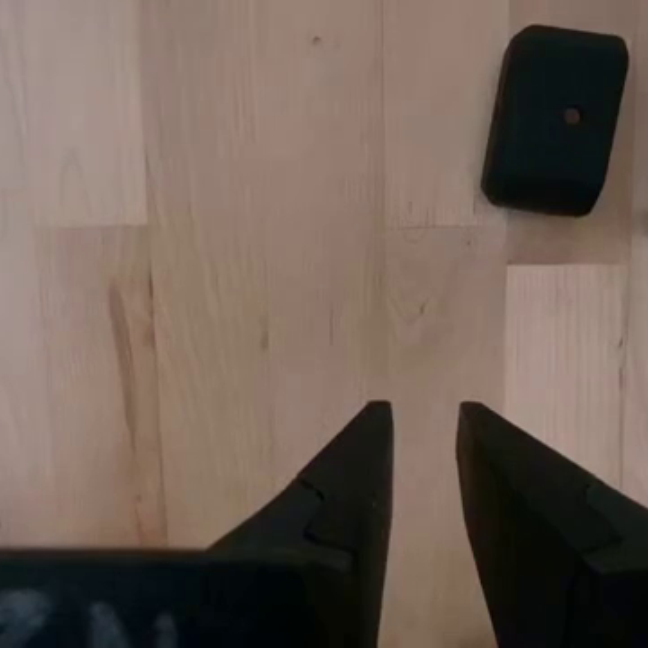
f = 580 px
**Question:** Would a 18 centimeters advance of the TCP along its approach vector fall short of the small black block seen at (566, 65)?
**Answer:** No

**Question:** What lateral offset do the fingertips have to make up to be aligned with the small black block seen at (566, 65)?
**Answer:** Right: 57 millimeters

